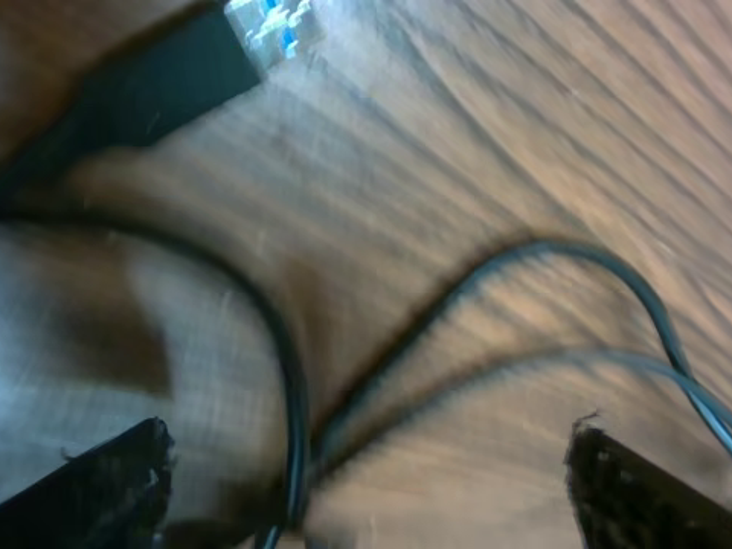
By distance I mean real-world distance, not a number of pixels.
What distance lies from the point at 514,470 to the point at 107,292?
5.47 inches

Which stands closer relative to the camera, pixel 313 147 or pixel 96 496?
pixel 96 496

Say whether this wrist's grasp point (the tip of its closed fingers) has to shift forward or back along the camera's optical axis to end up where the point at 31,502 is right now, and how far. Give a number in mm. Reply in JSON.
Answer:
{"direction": "back", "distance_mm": 33}

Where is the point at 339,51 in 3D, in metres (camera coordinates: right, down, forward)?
(-0.005, -0.041, 0.091)

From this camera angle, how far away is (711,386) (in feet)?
0.647

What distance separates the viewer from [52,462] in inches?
4.04

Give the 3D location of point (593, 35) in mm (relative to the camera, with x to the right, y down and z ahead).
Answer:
(52, -54, 110)

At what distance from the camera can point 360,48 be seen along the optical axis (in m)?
0.092

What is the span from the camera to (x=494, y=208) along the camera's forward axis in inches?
4.68

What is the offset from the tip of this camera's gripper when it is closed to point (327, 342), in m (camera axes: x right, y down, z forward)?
(-0.010, -0.018, 0.021)

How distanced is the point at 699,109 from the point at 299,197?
0.370 feet

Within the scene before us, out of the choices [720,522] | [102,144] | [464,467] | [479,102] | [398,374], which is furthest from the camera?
[464,467]

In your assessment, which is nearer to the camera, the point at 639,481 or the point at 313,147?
the point at 639,481

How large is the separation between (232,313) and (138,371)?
0.072 ft

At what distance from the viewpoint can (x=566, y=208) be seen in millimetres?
128

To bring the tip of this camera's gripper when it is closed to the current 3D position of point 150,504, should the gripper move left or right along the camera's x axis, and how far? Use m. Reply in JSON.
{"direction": "left", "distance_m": 0.040}

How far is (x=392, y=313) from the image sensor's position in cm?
12.0

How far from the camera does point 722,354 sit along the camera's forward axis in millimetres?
190

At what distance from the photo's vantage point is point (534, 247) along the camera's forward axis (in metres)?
0.129

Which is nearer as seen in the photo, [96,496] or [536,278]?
[96,496]

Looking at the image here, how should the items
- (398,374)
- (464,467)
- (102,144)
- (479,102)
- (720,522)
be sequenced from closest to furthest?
(720,522)
(102,144)
(479,102)
(398,374)
(464,467)

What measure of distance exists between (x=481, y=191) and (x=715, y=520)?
7.7 centimetres

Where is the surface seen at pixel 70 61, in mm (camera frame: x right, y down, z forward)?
(-46, -33, 77)

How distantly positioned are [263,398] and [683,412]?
175mm

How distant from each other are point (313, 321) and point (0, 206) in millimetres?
61

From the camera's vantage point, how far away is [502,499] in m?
0.172

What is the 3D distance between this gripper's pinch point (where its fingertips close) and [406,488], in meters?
0.063
